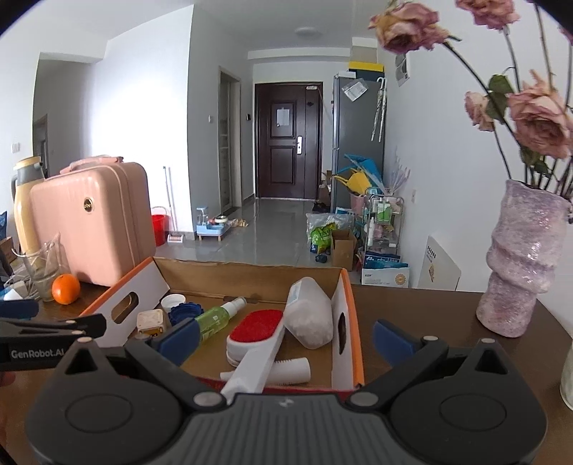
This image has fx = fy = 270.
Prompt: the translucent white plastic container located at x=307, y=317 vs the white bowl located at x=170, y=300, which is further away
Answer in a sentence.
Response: Comparing how far the translucent white plastic container located at x=307, y=317 and the white bowl located at x=170, y=300 are from the camera, the farther is the white bowl.

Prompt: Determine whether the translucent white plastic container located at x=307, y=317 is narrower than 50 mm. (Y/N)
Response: N

